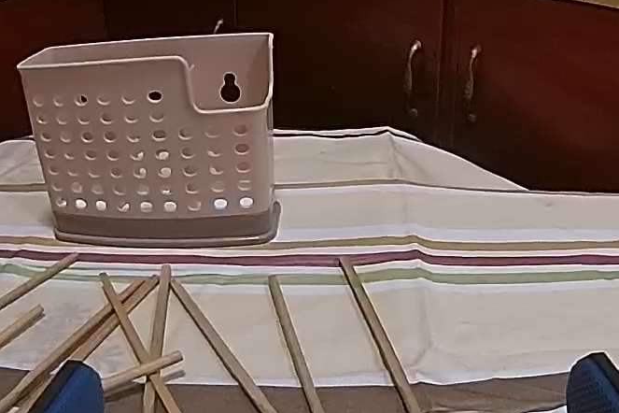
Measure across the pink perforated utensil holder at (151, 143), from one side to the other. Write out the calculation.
Physical size ≈ 15.6 cm
Edge pixels: (145, 39), (154, 242)
Apparent size = sqrt((154 - 145)^2 + (242 - 39)^2) = 203 px
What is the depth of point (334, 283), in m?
0.38
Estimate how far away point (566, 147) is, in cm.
68.6
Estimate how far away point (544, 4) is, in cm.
62.3
